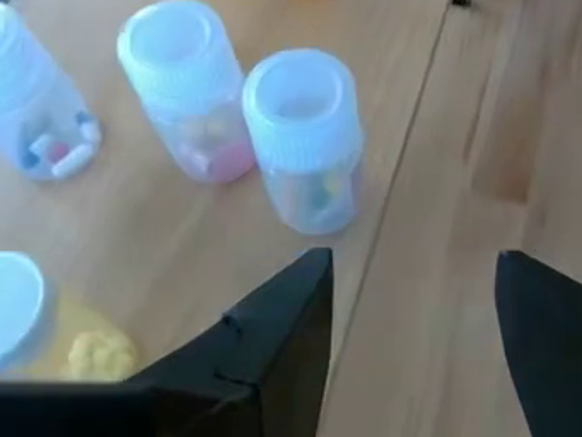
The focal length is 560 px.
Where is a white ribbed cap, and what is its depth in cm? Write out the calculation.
Location: (299, 106)
Endpoints: (290, 50), (311, 171)
Apparent span = √((311 - 290)² + (171 - 50)²) = 123 px
Physical span ≈ 3.5 cm
Depth = focal length · physical span / apparent span = 560 · 3.5 / 123 = 15.9 cm
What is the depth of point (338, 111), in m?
0.153
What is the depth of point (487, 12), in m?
0.453
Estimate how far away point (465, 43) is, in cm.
43.7
